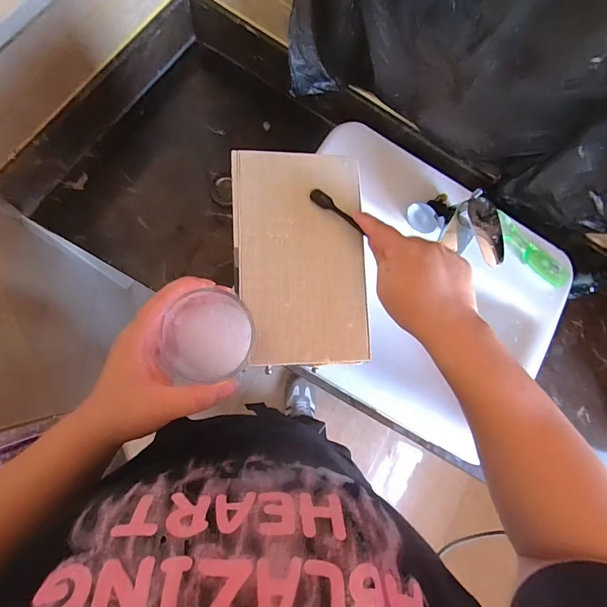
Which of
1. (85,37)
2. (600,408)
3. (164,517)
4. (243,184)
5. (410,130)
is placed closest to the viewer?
(164,517)

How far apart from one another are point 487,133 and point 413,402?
1.548 ft

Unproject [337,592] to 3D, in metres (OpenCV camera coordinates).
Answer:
(0.016, 0.139, 0.188)

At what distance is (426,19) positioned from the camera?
516mm

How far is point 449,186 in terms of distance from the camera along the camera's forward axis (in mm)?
708

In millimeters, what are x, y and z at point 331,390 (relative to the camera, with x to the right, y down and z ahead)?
(54, 167, 750)

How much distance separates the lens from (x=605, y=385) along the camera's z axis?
85.7 cm

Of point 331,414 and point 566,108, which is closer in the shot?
point 566,108

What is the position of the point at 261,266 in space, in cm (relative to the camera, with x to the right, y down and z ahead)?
(-4.3, -3.7, 39.7)

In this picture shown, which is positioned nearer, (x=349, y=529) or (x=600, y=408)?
(x=349, y=529)

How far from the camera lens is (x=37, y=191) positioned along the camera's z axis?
67.5cm

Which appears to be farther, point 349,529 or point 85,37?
point 85,37

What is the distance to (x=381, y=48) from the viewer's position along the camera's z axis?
58.5cm

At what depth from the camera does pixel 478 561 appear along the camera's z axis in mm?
439

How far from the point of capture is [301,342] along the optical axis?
0.390 metres

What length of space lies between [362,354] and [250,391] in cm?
107.7

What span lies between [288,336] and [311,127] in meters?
0.558

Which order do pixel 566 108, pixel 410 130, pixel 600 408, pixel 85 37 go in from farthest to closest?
1. pixel 600 408
2. pixel 410 130
3. pixel 85 37
4. pixel 566 108

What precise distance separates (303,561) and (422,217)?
60.1 cm

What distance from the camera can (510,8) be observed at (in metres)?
0.452

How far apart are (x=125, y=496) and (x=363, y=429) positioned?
128.9 cm

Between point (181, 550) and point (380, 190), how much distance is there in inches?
25.42

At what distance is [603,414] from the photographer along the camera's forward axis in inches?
32.86
